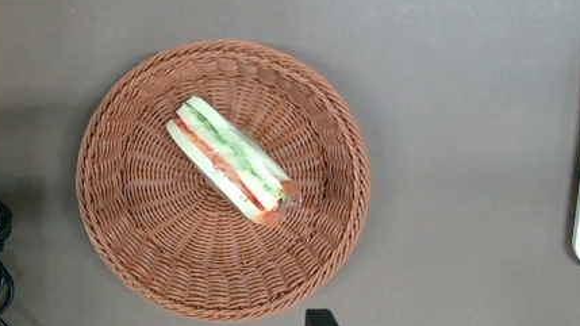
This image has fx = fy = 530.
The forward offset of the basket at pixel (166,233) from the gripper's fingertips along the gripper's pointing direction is 16 in.
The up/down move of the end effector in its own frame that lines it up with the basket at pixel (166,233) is 5 in down.
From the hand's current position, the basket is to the left.
